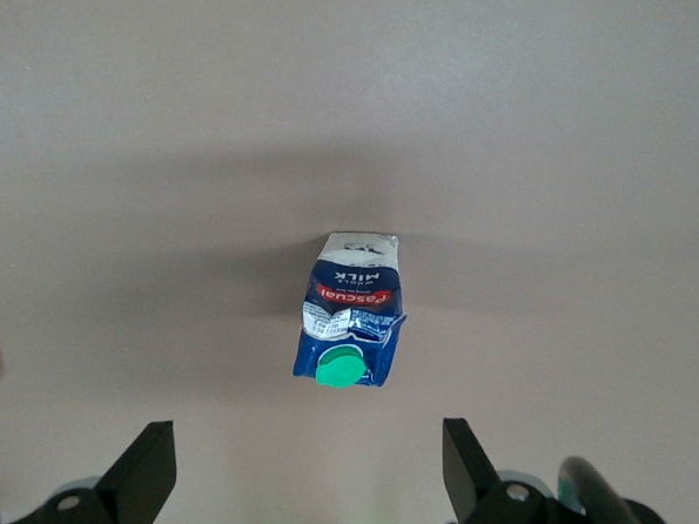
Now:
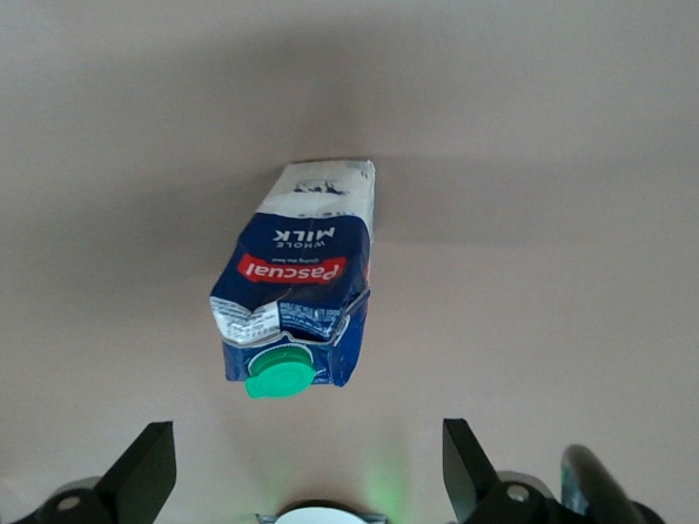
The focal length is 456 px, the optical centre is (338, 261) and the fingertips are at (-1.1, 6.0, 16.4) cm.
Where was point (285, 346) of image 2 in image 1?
[348, 346]
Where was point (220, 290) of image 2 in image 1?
[309, 299]
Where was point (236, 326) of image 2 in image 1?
[321, 323]
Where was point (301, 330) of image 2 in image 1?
[362, 332]
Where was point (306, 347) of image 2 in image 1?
[361, 349]
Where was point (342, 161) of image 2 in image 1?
[374, 234]
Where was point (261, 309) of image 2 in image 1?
[339, 312]
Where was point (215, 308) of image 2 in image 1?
[306, 310]
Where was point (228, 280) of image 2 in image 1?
[313, 293]
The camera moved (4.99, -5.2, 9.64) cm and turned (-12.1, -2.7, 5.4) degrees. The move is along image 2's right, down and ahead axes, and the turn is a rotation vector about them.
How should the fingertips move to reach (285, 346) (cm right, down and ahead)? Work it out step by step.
In image 1: (348, 346)
Lens distortion: small
Without the rotation = (348, 346) rotated by (12.1, 2.7, -5.4) degrees = (373, 247)
Parallax in y = 247 − 346 = -99 px
Pixels from centre = 247 − 261 = -14 px
Depth = (focal length × move down − pixels from centre × move ahead) / parallax = (456 × (-5.2) − (-14) × 9.64) / (-99) = (-2371.2 − (-134.96)) / (-99) = -2236.24 / (-99) = 22.6 cm
Right of the camera = (x − centre x) × depth / focal length = (285 − 338) × 22.6 / 456 = -2.6 cm
Down from the camera = (y − centre y) × depth / focal length = (346 − 261) × 22.6 / 456 = 4.2 cm
From the fingertips = (right, down, depth) − fingertips = (-2.6, 4.2, 22.6) − (-1.1, 6.0, 16.4) = (-1.5, -1.8, 6.2) cm
Between the fingers? no
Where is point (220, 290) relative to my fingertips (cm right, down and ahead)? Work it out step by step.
In image 1: (309, 299)
Lens distortion: small
Without the rotation = (309, 299) rotated by (12.1, 2.7, -5.4) degrees = (330, 204)
Parallax in x = 330 − 220 = 110 px
Pixels from centre = 330 − 338 = -8 px
Depth = (focal length × move right − pixels from centre × move ahead) / parallax = (456 × 4.99 − (-8) × 9.64) / 110 = (2275.44 − (-77.12)) / 110 = 2352.56 / 110 = 21.4 cm
Right of the camera = (x − centre x) × depth / focal length = (220 − 338) × 21.4 / 456 = -5.5 cm
Down from the camera = (y − centre y) × depth / focal length = (290 − 261) × 21.4 / 456 = 1.4 cm
From the fingertips = (right, down, depth) − fingertips = (-5.5, 1.4, 21.4) − (-1.1, 6.0, 16.4) = (-4.4, -4.6, 5.0) cm
Between the fingers? no
